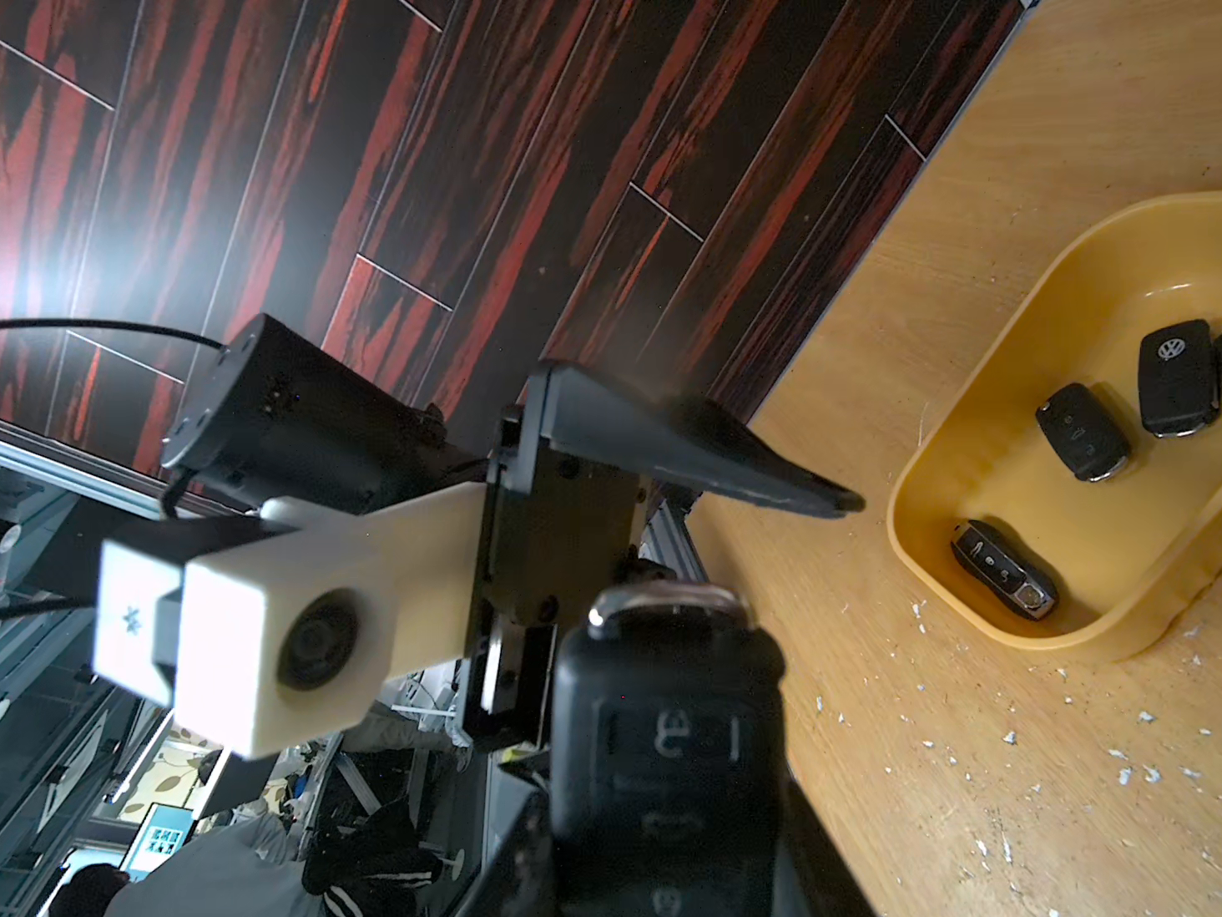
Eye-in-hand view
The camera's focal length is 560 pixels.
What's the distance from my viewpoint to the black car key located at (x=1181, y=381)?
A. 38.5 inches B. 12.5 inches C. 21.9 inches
B

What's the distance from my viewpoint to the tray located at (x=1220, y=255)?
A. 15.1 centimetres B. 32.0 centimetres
B

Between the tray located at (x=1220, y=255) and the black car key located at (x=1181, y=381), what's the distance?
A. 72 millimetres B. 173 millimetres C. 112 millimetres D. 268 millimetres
A

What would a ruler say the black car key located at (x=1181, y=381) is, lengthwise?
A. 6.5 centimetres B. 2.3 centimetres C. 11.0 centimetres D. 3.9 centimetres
A

